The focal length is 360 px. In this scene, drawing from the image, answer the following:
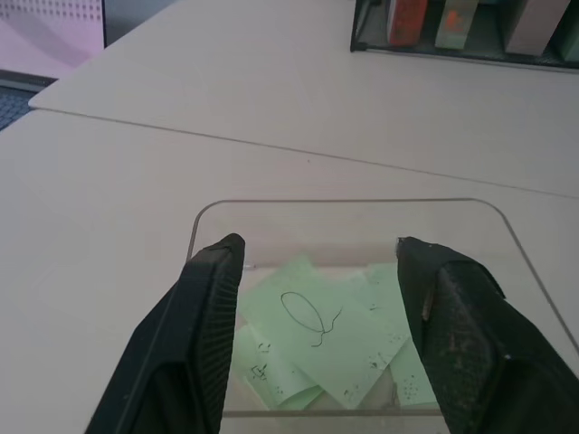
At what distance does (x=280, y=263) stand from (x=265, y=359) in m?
0.056

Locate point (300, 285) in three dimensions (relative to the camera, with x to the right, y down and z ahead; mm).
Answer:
(6, 34, 194)

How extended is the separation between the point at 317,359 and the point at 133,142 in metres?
0.259

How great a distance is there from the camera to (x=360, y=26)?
1.444ft

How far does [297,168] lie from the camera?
0.289 meters

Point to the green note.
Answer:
(317,325)

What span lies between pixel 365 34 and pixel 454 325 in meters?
0.458

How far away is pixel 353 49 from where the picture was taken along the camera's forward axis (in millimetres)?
432

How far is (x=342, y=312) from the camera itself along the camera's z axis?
7.50 inches

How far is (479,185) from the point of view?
26.7 centimetres

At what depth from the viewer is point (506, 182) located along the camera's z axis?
26.8 cm

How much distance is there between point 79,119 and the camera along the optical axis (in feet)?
1.167

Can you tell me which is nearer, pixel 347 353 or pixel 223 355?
pixel 223 355

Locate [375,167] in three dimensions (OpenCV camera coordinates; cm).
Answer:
(7.0, -4.5, 28.7)

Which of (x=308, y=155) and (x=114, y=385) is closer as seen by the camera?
(x=114, y=385)

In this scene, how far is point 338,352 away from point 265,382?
39mm

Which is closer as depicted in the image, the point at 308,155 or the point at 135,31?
the point at 308,155

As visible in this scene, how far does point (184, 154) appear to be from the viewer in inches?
12.19
